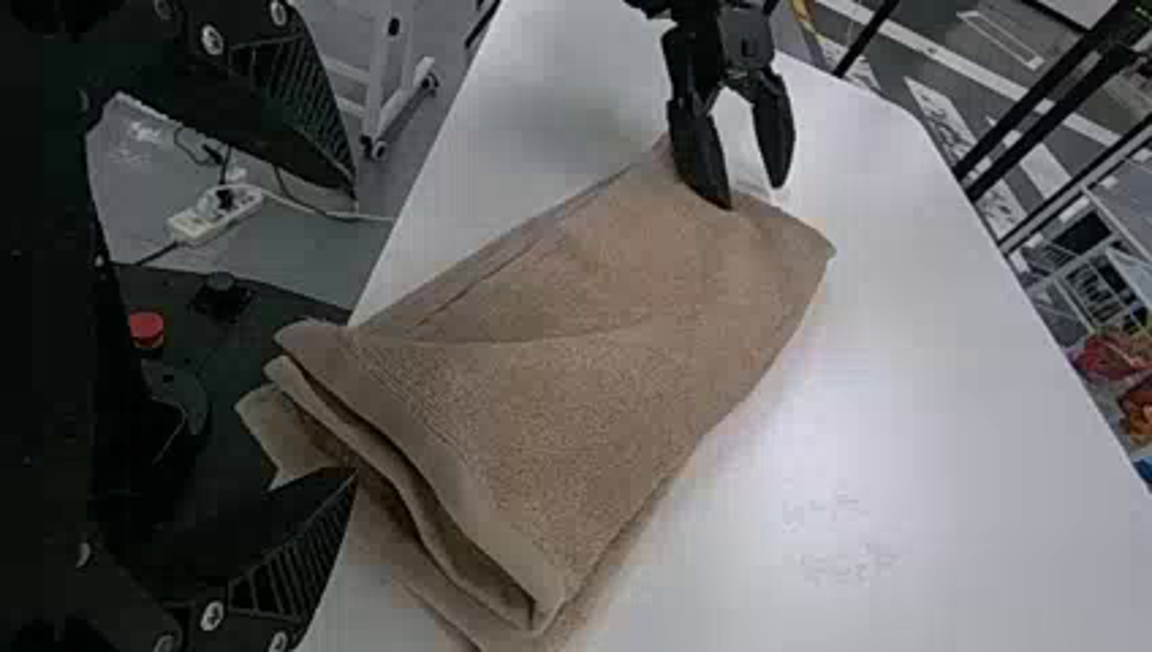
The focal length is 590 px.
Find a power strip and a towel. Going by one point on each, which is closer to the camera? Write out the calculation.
Power strip: pixel (229, 202), depth ≈ 126.2 cm
Towel: pixel (517, 400), depth ≈ 25.6 cm
Comparison: 25.6 < 126.2
Closer: towel
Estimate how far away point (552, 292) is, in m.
0.34
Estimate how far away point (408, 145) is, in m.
1.68
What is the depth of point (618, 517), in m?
0.26
